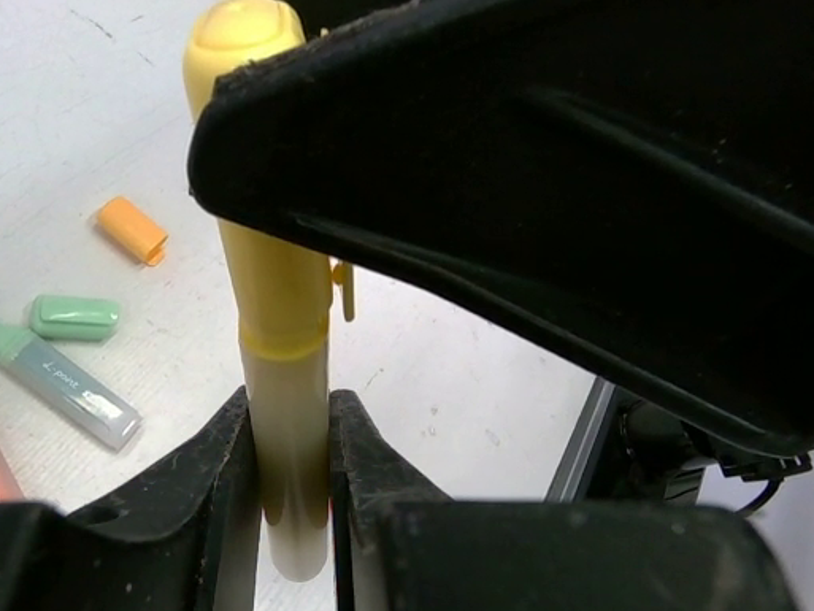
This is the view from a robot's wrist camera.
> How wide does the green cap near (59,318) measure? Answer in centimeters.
2.3 cm.
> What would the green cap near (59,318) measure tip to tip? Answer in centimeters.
4.6 cm.
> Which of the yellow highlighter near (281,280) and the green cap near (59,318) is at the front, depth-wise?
The yellow highlighter.
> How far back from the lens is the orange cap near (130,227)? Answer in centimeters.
37.8 cm.
